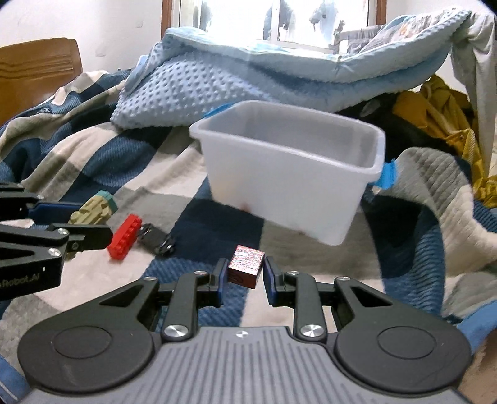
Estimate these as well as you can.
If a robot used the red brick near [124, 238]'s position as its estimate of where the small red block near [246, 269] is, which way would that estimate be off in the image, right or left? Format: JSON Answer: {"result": "left"}
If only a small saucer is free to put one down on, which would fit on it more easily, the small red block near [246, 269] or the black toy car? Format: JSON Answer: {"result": "the small red block"}
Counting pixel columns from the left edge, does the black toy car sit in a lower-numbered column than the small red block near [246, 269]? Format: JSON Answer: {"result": "yes"}
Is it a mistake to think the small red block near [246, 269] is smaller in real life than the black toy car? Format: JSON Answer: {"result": "no"}
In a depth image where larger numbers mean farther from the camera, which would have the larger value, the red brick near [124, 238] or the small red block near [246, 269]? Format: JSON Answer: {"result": "the red brick"}
